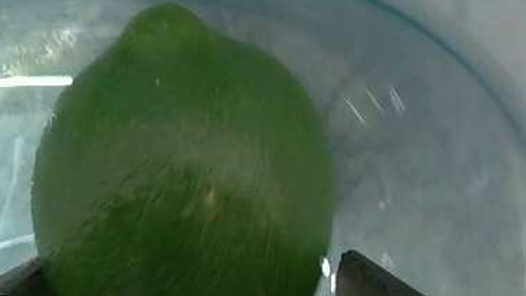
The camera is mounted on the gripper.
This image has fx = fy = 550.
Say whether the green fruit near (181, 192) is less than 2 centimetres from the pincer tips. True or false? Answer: False.
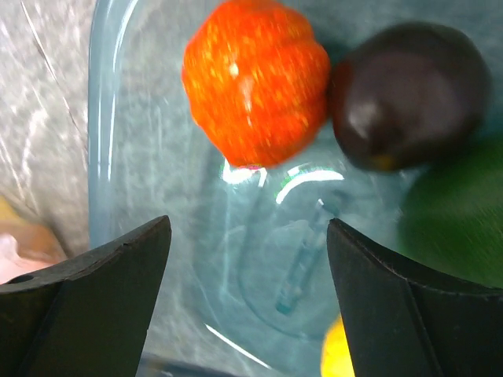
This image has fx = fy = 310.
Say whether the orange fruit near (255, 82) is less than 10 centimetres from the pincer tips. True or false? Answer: True.
